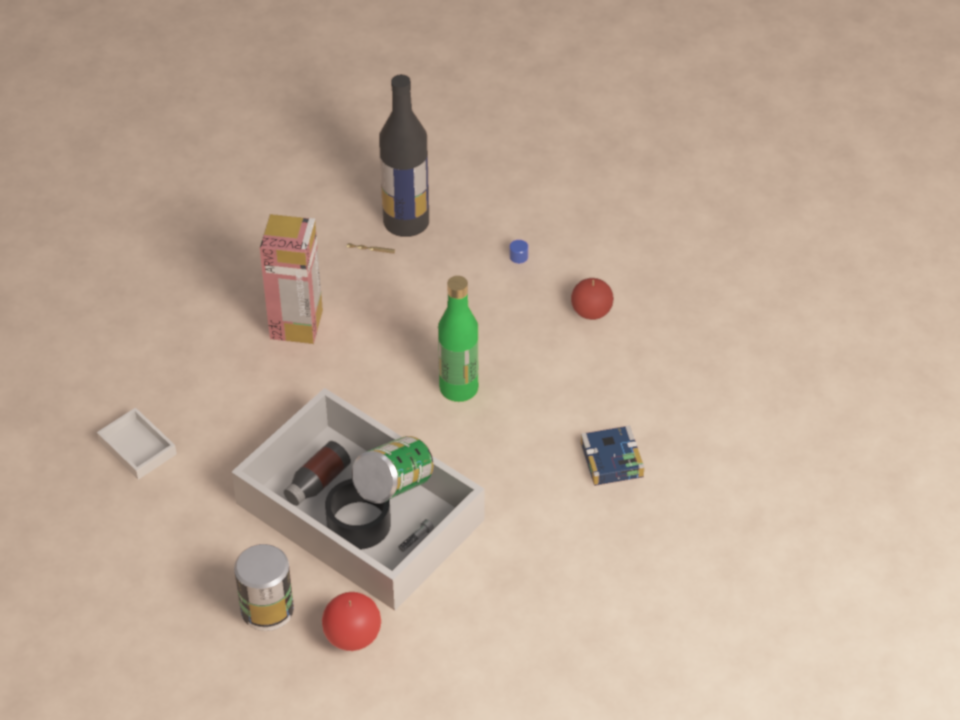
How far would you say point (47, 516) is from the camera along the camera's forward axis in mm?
3060

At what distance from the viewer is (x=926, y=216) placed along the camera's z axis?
345.6 centimetres

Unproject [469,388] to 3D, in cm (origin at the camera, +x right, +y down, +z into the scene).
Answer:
(-1.6, 4.3, 318.2)

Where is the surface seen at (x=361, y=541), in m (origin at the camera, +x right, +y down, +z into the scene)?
(-0.168, 0.257, 3.002)

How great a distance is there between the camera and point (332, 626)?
112.72 inches

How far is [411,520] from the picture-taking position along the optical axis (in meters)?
3.05

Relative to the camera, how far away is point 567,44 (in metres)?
3.74

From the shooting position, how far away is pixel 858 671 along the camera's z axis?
2.89 m

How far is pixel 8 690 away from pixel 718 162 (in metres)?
1.46

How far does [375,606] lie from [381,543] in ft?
0.51

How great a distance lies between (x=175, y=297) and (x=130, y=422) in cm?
26.0

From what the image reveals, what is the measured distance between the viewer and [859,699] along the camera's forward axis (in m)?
2.86

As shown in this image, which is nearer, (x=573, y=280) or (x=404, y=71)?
(x=573, y=280)

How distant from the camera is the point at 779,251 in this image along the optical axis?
340.4 centimetres

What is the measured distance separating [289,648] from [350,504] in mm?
256

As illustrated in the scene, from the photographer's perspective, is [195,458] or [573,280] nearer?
[195,458]

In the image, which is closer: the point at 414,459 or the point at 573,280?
the point at 414,459
